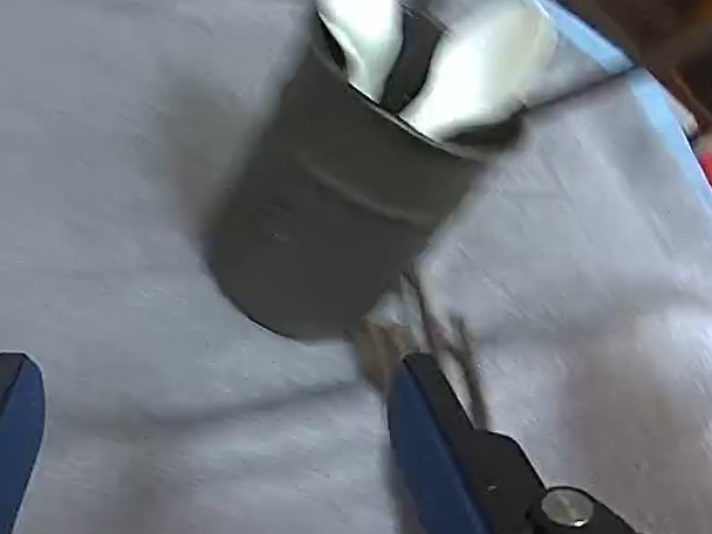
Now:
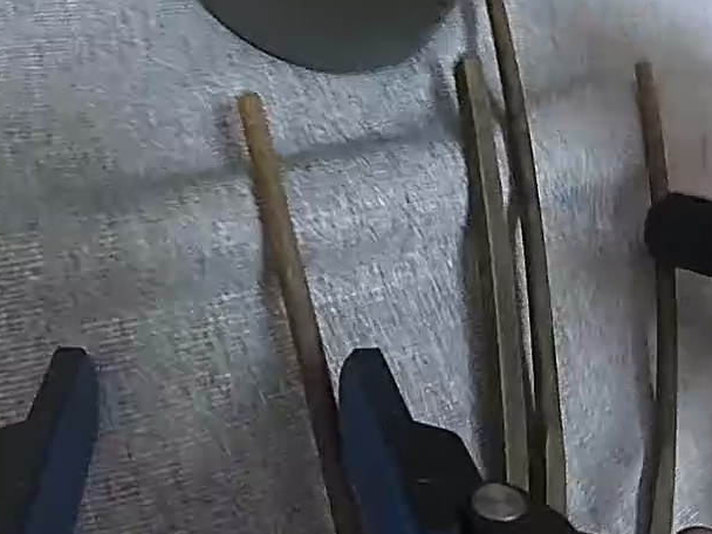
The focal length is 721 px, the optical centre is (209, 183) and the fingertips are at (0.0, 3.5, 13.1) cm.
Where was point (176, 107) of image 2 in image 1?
[209, 364]
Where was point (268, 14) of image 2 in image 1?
[272, 302]
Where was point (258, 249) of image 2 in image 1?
[249, 466]
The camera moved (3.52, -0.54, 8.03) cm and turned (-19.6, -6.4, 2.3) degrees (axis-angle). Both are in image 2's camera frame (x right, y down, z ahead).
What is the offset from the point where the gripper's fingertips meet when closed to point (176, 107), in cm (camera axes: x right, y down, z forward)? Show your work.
Match in image 1: (209, 364)
Lens distortion: small
With the camera's turn undone = (209, 364) rotated by (19.6, 6.4, -2.3) degrees = (292, 112)
Parallax in x = 292 - 176 = 116 px
Pixels from centre = 292 - 209 = 83 px
Depth = (focal length * move right - pixels from centre * move ahead) / parallax = (721 * 3.52 - 83 * 8.03) / 116 = (2537.92 - 666.49) / 116 = 1871.43 / 116 = 16.1 cm
Right of the camera = (x - centre x) * depth / focal length = (176 - 209) * 16.1 / 721 = -0.7 cm
Down from the camera = (y - centre y) * depth / focal length = (107 - 183) * 16.1 / 721 = -1.7 cm
From the fingertips = (right, down, depth) - fingertips = (-0.7, -1.7, 16.1) - (0.0, 3.5, 13.1) = (-0.7, -5.2, 3.0) cm
Between the fingers? no
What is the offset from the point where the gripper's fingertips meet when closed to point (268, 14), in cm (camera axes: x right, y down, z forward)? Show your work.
Match in image 1: (272, 302)
Lens distortion: small
With the camera's turn undone = (272, 302) rotated by (19.6, 6.4, -2.3) degrees = (355, 48)
Parallax in x = 355 - 268 = 87 px
Pixels from centre = 355 - 209 = 146 px
Depth = (focal length * move right - pixels from centre * move ahead) / parallax = (721 * 3.52 - 146 * 8.03) / 87 = (2537.92 - 1172.38) / 87 = 1365.54 / 87 = 15.7 cm
Right of the camera = (x - centre x) * depth / focal length = (268 - 209) * 15.7 / 721 = 1.3 cm
Down from the camera = (y - centre y) * depth / focal length = (14 - 183) * 15.7 / 721 = -3.7 cm
From the fingertips = (right, down, depth) - fingertips = (1.3, -3.7, 15.7) - (0.0, 3.5, 13.1) = (1.3, -7.2, 2.6) cm
Between the fingers? no
